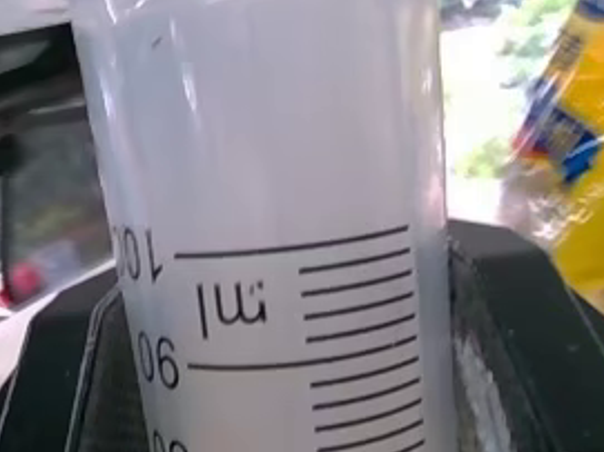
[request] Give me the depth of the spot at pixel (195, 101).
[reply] approx. 7.5 centimetres
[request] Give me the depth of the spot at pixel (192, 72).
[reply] approx. 7.4 centimetres
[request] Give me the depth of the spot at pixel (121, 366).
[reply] approx. 8.3 centimetres
